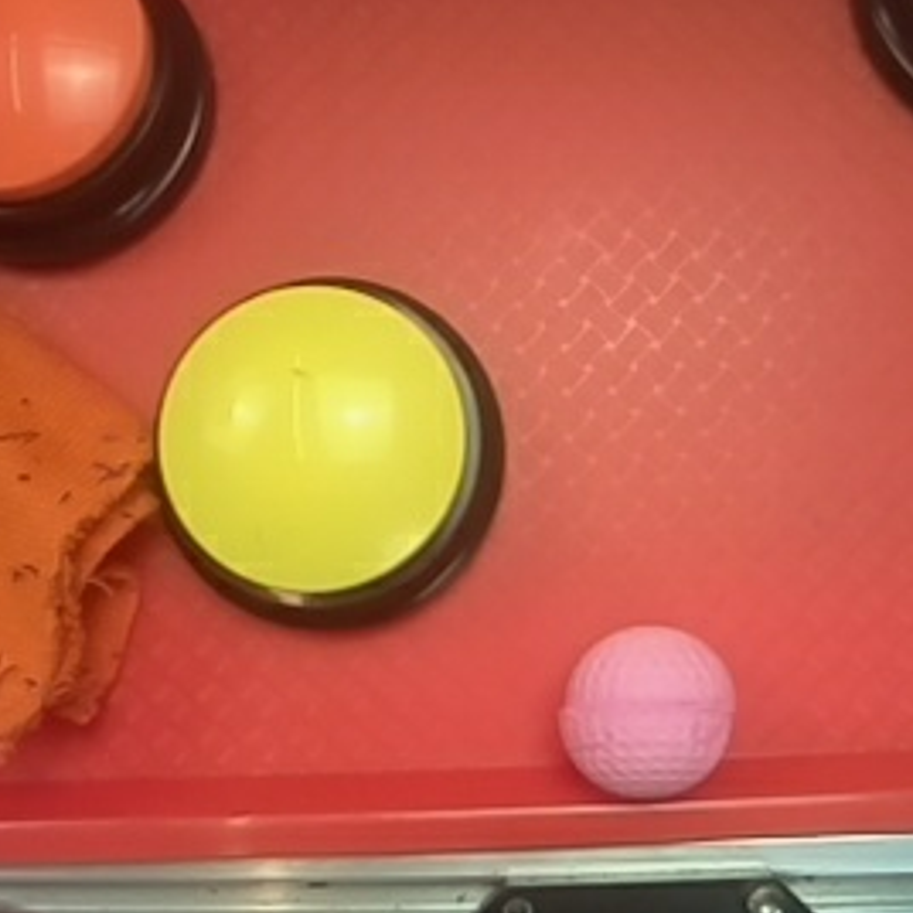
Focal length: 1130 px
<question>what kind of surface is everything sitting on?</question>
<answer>a red textured plastic surface with a raised edge</answer>
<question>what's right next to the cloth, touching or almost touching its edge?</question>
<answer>the yellow-topped button</answer>
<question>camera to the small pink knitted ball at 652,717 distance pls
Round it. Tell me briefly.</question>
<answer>That's 26 cm.</answer>
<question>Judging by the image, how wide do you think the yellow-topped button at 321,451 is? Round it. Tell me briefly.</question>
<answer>I'd estimate 8 cm.</answer>
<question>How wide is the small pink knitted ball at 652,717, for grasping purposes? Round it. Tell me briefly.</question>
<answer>4 cm</answer>
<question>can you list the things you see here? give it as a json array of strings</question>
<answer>["yellow-topped button", "orange-topped button", "orange cloth", "pink textured ball", "part of a black round object"]</answer>
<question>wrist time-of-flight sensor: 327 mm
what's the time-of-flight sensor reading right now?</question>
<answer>the time-of-flight sensor reads 327 mm.</answer>
